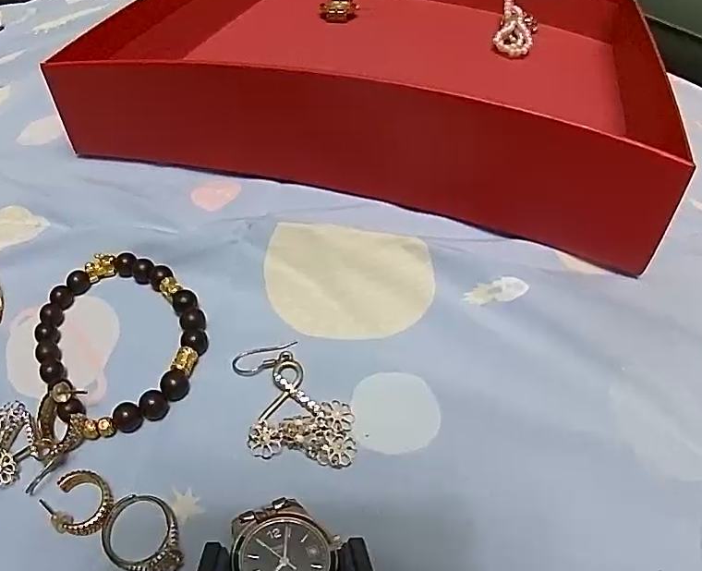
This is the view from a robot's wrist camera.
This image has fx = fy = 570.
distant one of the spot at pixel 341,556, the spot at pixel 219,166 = The spot at pixel 219,166
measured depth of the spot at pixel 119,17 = 23 centimeters
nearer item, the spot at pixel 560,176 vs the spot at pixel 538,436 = The spot at pixel 538,436
